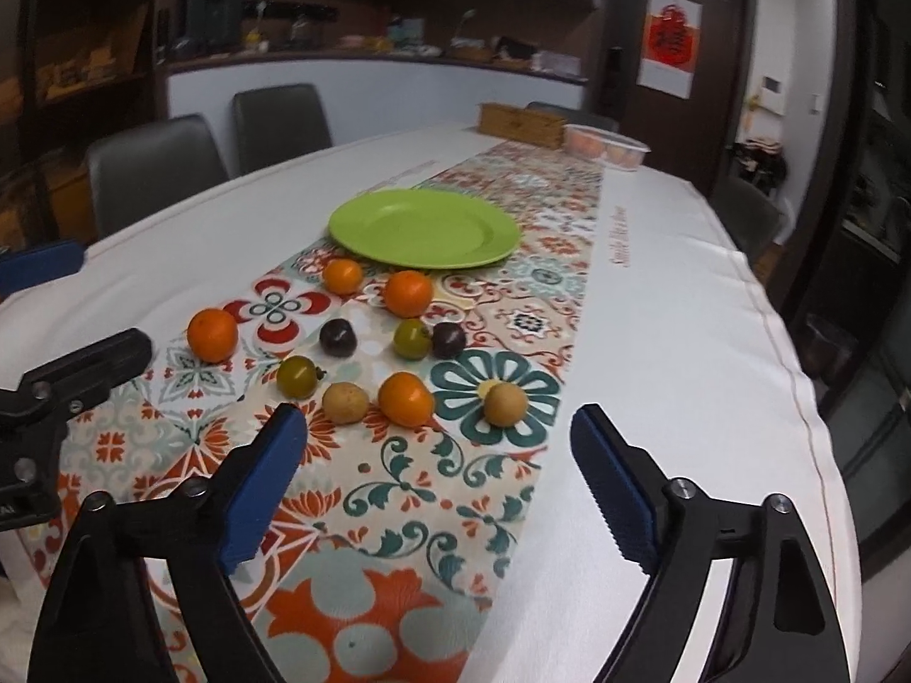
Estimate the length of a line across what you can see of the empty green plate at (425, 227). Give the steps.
Physical size ≈ 22.1 cm
Edge pixels: (328, 222), (521, 235)
Size in pixels = √((521 − 328)² + (235 − 222)²) = 193 px
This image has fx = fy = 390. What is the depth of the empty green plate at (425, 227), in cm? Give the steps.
Depth = focal length × physical size / size in pixels = 390 × 22.1 / 193 = 44.7 cm
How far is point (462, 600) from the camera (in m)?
0.142
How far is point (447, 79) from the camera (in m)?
1.955
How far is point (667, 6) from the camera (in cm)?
155.1
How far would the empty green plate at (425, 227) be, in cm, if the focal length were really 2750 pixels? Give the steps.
Depth = focal length × physical size / size in pixels = 2750 × 22.1 / 193 = 314.9 cm
